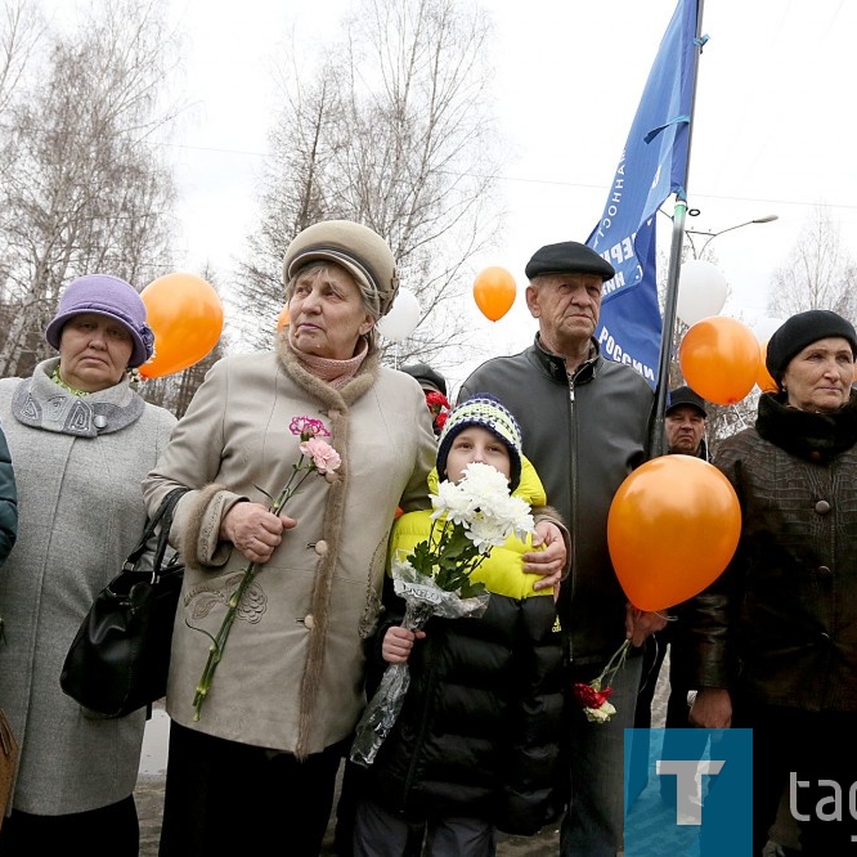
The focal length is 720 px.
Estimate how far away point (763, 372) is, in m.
3.936
